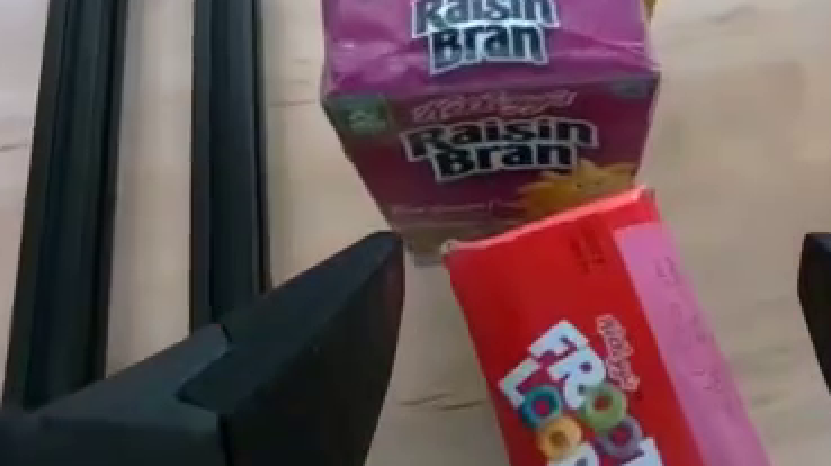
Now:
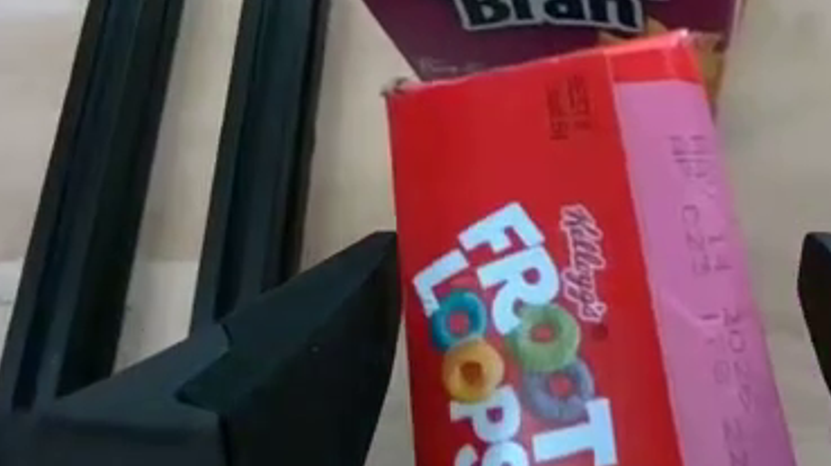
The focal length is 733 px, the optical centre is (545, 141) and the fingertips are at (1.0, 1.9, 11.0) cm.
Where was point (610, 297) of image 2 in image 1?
[640, 372]
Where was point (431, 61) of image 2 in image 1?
[402, 206]
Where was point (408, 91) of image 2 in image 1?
[461, 251]
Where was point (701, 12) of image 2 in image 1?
[622, 152]
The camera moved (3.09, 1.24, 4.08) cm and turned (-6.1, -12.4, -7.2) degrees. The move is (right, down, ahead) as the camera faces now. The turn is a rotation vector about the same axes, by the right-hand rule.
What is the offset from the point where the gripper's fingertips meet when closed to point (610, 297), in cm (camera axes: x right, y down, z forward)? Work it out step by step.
Match in image 1: (640, 372)
Lens distortion: small
With the camera's turn undone = (640, 372) rotated by (6.1, 12.4, 7.2) degrees = (777, 318)
Disparity in x = 777 - 610 = 167 px
Pixels from centre = 777 - 545 = 232 px
Depth = (focal length * move right - pixels from centre * move ahead) / disparity = (733 * 3.09 - 232 * 4.08) / 167 = (2264.97 - 946.56) / 167 = 1318.41 / 167 = 7.9 cm
Right of the camera = (x - centre x) * depth / focal length = (610 - 545) * 7.9 / 733 = 0.7 cm
Down from the camera = (y - centre y) * depth / focal length = (297 - 141) * 7.9 / 733 = 1.7 cm
From the fingertips = (right, down, depth) - fingertips = (0.7, 1.7, 7.9) - (1.0, 1.9, 11.0) = (-0.3, -0.2, -3.1) cm
Is that point where the fingertips would close? maybe
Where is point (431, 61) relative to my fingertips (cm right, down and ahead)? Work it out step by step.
Match in image 1: (402, 206)
Lens distortion: small
With the camera's turn undone = (402, 206) rotated by (6.1, 12.4, 7.2) degrees = (560, 119)
Disparity in x = 560 - 431 = 129 px
Pixels from centre = 560 - 545 = 15 px
Depth = (focal length * move right - pixels from centre * move ahead) / disparity = (733 * 3.09 - 15 * 4.08) / 129 = (2264.97 - 61.2) / 129 = 2203.77 / 129 = 17.1 cm
Right of the camera = (x - centre x) * depth / focal length = (431 - 545) * 17.1 / 733 = -2.7 cm
Down from the camera = (y - centre y) * depth / focal length = (61 - 141) * 17.1 / 733 = -1.9 cm
From the fingertips = (right, down, depth) - fingertips = (-2.7, -1.9, 17.1) - (1.0, 1.9, 11.0) = (-3.7, -3.8, 6.1) cm
Is that point where the fingertips would close? no
